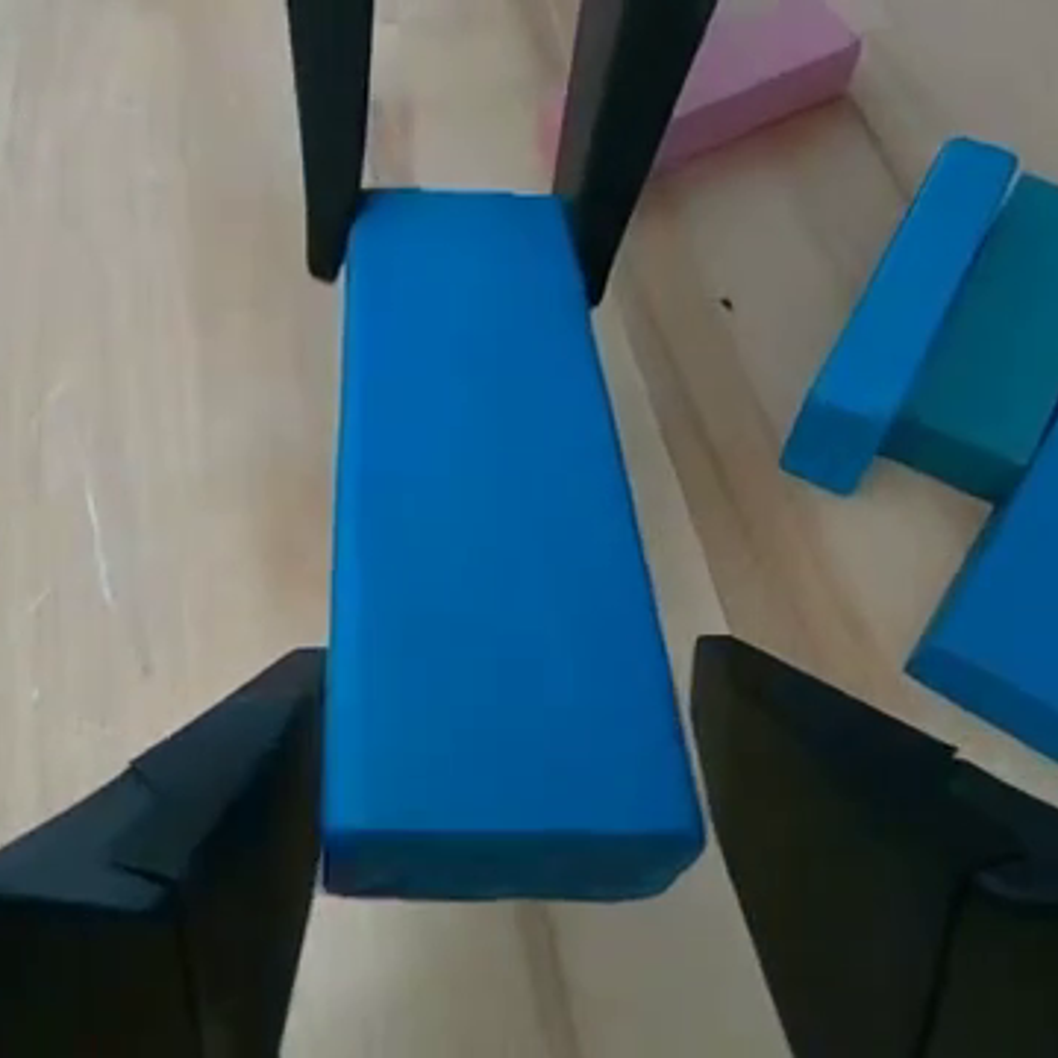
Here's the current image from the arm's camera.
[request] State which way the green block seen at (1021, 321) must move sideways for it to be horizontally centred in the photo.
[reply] left
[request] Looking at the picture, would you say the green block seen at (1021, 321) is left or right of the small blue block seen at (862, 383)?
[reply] right
